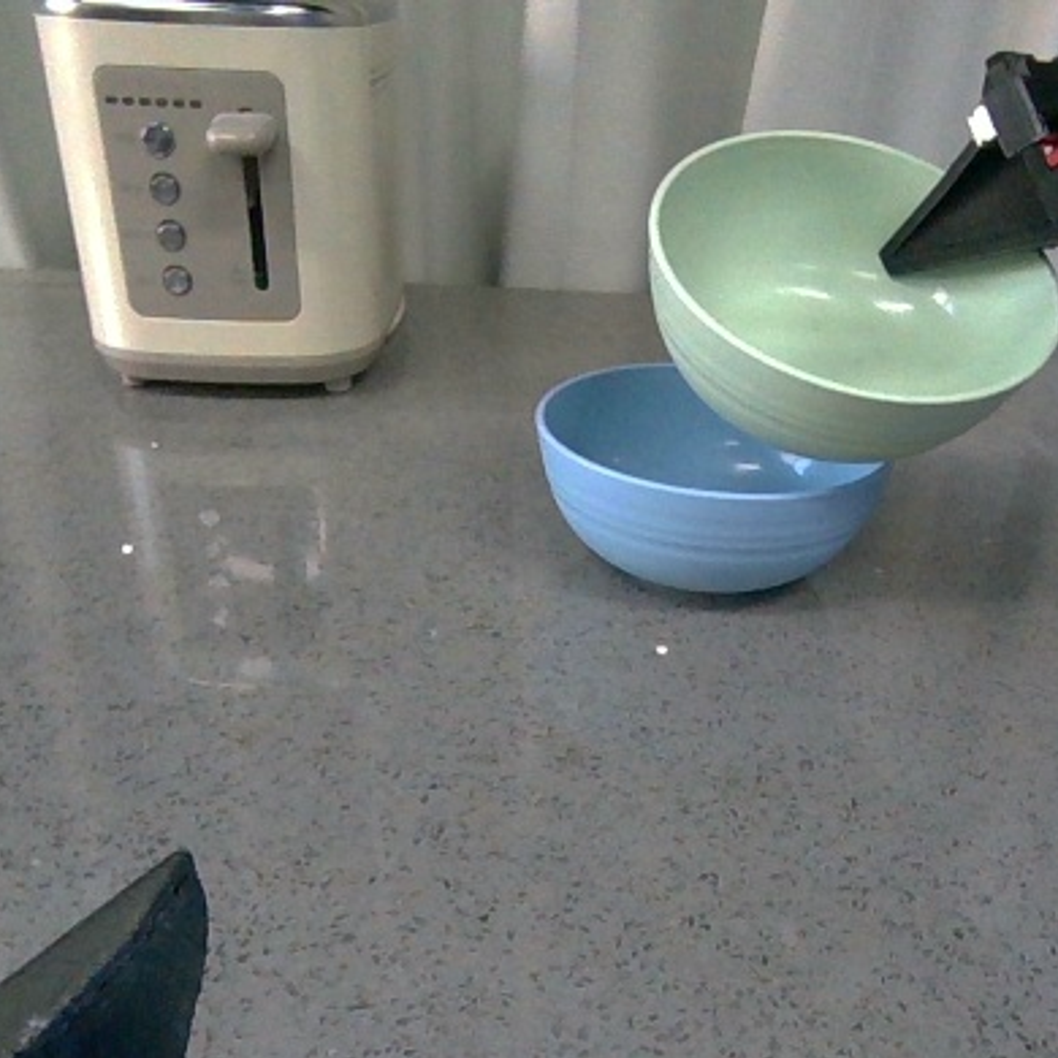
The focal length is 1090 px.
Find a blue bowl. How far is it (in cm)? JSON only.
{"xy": [698, 508], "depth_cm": 35.5}
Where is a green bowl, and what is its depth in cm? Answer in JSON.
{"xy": [953, 351], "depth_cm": 39.8}
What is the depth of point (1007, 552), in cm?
45.9
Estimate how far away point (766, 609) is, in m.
0.406
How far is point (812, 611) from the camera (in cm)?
40.6
